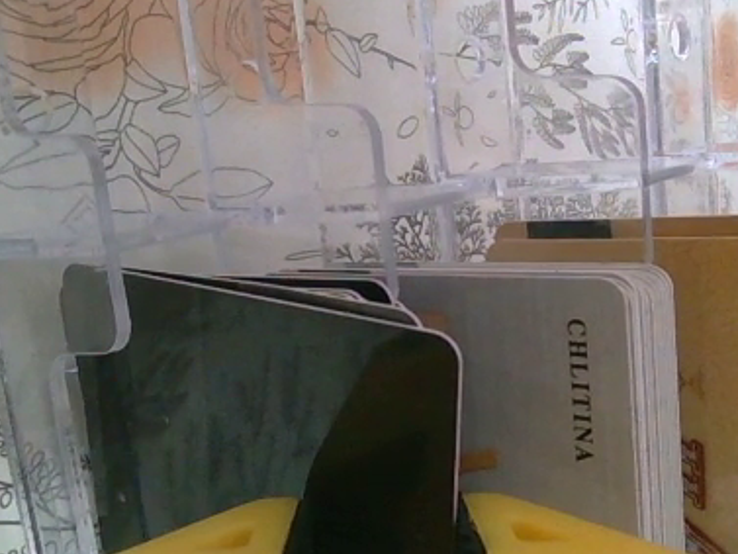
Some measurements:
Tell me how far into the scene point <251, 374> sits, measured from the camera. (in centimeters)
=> 9.7
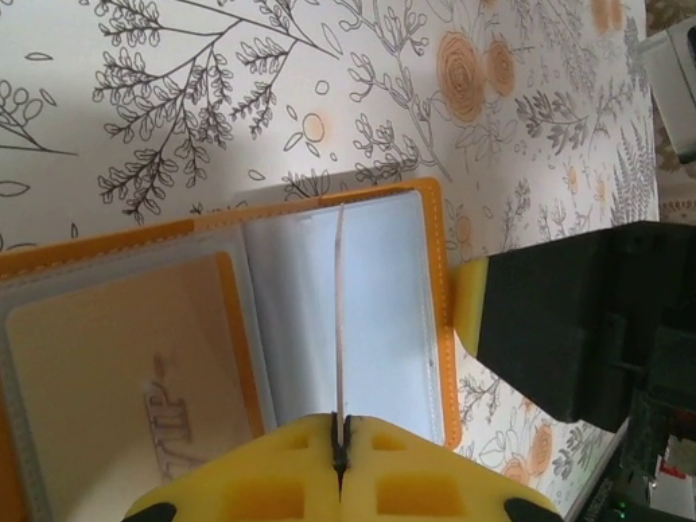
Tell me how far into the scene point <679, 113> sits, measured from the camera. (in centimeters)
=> 15.7
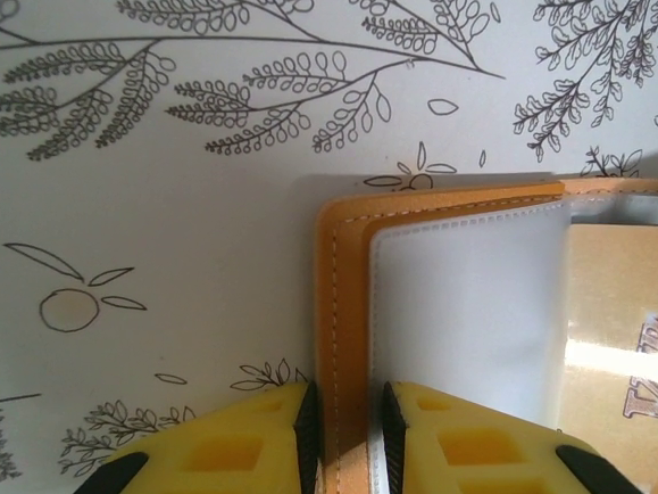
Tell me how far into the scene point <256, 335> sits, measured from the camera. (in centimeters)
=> 8.6
